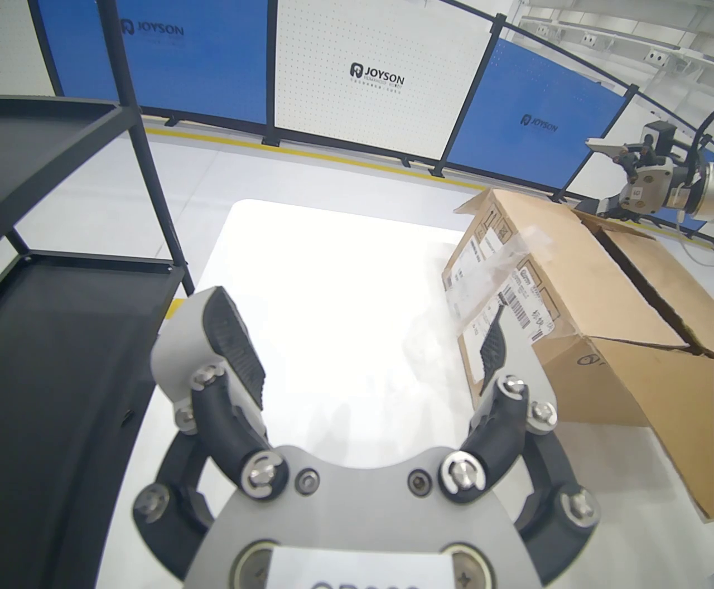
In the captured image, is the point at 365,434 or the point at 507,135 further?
the point at 507,135

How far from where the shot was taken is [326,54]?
5.714 ft

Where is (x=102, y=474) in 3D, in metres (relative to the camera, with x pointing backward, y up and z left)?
(-0.354, -0.262, 0.379)

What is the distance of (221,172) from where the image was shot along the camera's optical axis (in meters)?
1.679

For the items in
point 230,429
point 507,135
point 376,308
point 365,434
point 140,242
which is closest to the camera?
point 230,429

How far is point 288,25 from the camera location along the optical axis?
1.600 m

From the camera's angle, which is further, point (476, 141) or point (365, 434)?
point (476, 141)

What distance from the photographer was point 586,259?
0.259 meters

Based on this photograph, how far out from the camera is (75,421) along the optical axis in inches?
15.14

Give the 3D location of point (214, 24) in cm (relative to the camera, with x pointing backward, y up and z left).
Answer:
(-153.8, 170.5, 94.3)

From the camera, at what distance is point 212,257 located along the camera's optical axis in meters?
0.367

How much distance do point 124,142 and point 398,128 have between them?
1966 millimetres

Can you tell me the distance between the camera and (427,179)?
2328 millimetres

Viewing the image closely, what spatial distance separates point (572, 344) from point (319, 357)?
0.783 ft

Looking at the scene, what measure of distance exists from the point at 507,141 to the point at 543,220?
2629mm

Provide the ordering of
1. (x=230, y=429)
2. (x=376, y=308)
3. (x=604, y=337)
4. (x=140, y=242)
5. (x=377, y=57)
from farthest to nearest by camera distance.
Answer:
(x=377, y=57) → (x=140, y=242) → (x=376, y=308) → (x=604, y=337) → (x=230, y=429)

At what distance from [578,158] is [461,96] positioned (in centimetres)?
143.9

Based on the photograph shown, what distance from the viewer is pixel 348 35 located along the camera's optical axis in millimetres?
1677

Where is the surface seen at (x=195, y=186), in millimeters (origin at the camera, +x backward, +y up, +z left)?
(-1524, 639, 987)

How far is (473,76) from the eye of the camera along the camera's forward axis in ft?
6.278

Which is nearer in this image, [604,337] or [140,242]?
[604,337]

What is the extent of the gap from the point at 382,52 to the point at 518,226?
2192 mm

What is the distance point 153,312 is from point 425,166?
2.539m
